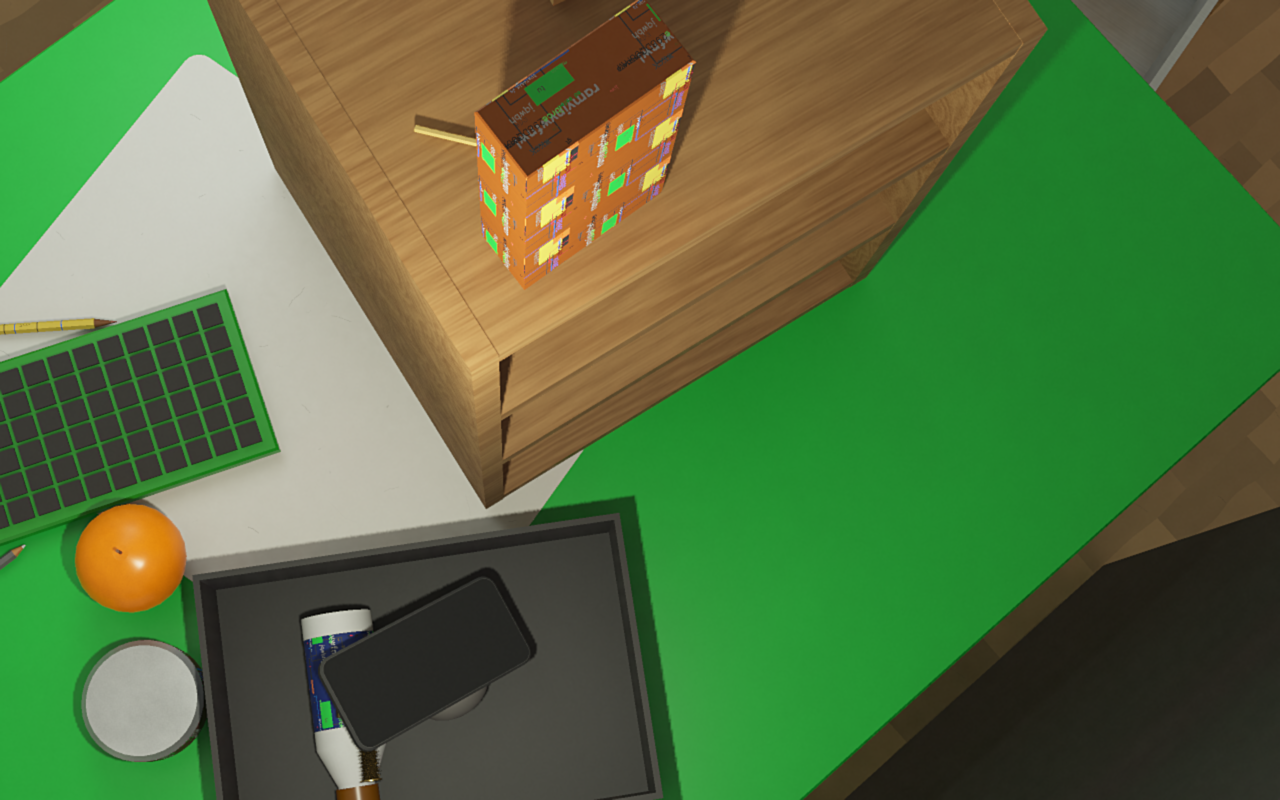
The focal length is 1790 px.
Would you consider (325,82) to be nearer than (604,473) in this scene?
Yes

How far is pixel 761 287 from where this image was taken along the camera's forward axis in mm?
1210

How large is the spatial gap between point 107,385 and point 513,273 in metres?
0.564

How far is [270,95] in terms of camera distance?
1.038 m

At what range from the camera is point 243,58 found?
3.502 ft

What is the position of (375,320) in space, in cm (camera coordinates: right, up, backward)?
(-19.1, 5.7, -129.2)

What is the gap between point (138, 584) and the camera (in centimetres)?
124.8

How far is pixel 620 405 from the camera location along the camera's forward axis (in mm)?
1346

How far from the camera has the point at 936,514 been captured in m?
1.363

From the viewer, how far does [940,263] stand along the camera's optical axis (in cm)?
140.3

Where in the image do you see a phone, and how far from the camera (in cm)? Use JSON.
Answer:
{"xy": [423, 663], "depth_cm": 123.0}

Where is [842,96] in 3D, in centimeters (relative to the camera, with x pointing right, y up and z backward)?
(10.3, 15.4, -90.7)

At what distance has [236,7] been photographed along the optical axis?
0.927m

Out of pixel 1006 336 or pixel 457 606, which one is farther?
pixel 1006 336

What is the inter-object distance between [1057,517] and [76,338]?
751mm

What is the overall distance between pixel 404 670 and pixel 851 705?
0.338 m

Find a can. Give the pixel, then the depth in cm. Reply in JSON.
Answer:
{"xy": [144, 701], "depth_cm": 126.1}

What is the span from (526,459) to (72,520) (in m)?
0.334

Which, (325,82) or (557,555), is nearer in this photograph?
(325,82)
